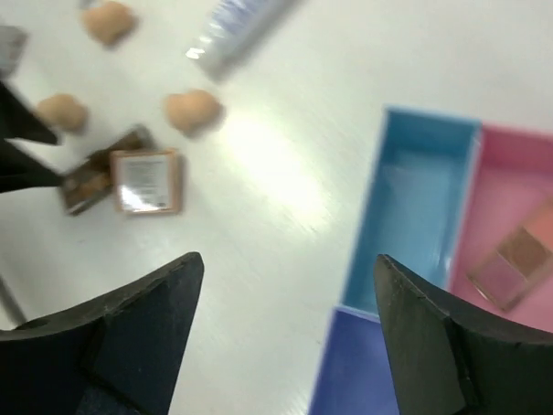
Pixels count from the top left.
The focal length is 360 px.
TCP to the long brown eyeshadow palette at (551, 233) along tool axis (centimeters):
11.0
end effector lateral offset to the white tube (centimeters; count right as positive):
-6.4
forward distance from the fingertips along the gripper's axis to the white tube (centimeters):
31.6
